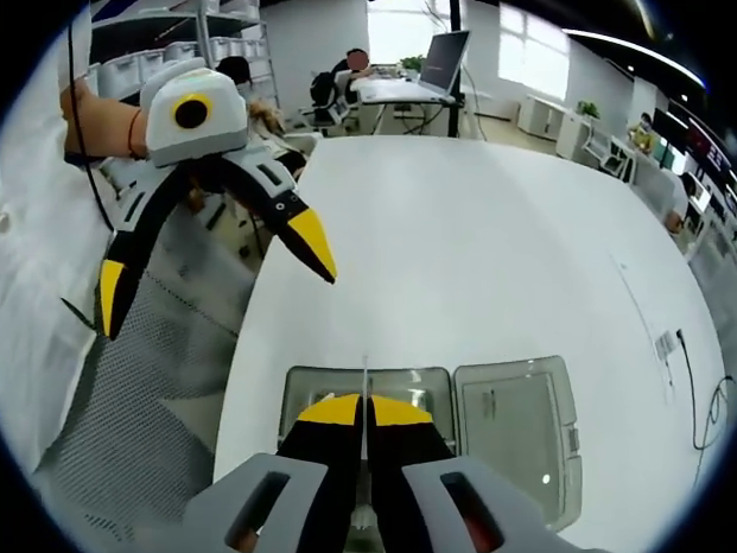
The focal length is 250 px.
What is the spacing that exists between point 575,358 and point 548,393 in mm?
81

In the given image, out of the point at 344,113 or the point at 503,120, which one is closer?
the point at 344,113

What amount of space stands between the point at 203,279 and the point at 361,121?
10.667 feet

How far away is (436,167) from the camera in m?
0.468

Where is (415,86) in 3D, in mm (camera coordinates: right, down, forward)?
(179, -715, 730)

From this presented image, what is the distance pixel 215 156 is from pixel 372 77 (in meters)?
3.065

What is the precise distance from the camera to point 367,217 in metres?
0.358

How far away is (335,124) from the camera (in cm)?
200.2

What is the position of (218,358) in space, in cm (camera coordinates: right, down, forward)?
(-16.6, 9.1, 23.2)

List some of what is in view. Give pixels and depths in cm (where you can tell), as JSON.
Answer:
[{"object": "box", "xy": [330, 376], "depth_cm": 16.9}, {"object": "divider", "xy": [364, 376]}]

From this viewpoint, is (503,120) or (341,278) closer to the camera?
(341,278)

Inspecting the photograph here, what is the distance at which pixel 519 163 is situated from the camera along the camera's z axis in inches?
20.19

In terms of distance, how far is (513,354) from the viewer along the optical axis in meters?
0.211

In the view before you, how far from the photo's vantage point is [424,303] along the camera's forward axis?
258 millimetres

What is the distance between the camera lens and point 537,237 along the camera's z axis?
32.2cm

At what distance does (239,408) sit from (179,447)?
80 mm

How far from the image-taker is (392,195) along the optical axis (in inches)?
15.66

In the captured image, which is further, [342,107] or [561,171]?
[342,107]
